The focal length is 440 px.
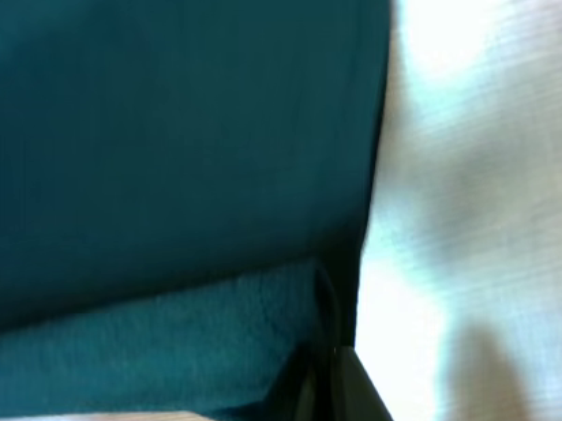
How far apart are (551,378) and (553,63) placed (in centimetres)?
23.5

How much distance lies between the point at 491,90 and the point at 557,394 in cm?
24.0

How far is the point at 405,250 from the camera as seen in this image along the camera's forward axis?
332 mm

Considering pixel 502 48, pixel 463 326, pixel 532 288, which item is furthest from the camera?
pixel 463 326

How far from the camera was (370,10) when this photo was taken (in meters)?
0.289

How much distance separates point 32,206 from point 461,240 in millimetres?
321

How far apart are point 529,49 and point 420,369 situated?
254mm

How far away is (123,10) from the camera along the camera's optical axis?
0.314 m

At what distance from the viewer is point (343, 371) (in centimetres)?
7.7

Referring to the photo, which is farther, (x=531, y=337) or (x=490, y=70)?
(x=531, y=337)

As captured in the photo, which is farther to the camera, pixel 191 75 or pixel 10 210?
pixel 10 210

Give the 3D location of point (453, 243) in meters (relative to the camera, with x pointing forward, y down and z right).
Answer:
(0.320, 0.025, 0.129)

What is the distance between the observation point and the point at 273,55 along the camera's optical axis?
292 mm

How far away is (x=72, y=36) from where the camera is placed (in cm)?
32.7

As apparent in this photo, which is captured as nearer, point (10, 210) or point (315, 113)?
point (315, 113)

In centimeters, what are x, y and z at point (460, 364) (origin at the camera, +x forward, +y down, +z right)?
(34.2, 12.4, 14.4)

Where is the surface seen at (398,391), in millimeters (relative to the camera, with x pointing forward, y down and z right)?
(363, 152, 99)

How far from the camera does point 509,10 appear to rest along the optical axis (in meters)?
0.273

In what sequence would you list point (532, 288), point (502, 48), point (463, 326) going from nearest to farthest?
point (502, 48) → point (532, 288) → point (463, 326)

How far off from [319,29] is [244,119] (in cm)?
7.7

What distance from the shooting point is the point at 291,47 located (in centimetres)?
28.9

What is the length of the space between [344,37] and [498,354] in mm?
265

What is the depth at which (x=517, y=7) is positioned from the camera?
0.272 metres
